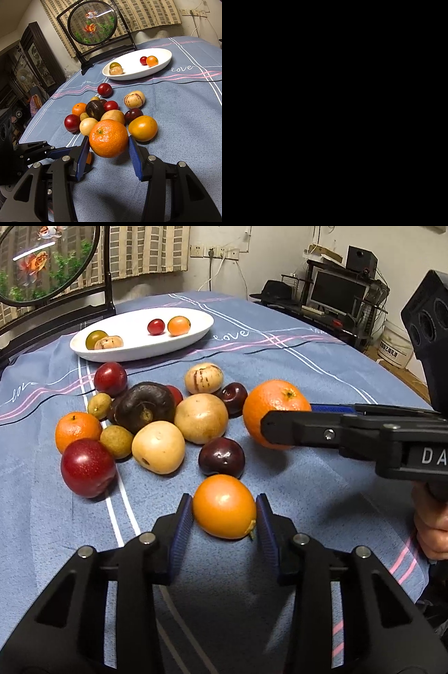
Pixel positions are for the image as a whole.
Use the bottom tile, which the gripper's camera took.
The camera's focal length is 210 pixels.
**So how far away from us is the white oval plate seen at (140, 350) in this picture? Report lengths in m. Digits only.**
0.232

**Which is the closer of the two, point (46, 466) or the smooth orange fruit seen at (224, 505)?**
smooth orange fruit seen at (224, 505)

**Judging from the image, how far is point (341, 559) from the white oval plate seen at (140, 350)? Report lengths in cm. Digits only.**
28.0

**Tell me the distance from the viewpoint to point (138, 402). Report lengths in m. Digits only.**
0.148

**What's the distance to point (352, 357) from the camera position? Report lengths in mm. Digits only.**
351

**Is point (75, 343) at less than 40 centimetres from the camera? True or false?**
True.

